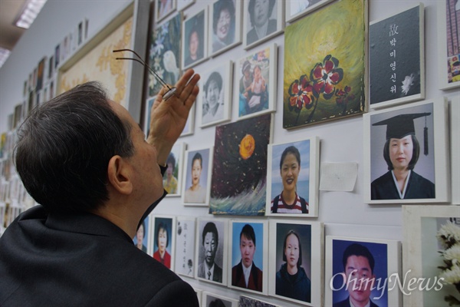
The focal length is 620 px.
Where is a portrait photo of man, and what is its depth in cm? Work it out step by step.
Location: (211, 251)
Edges: (211, 221), (211, 281)
Span in pixels = 281 - 221 = 60 px
Physical span ≈ 12.7 cm
Distance = focal length * physical span / span in pixels = 620 * 12.7 / 60 = 131.2 cm
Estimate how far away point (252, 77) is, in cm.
127.2
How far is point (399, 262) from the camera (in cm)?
95.5
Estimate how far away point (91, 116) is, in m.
0.997
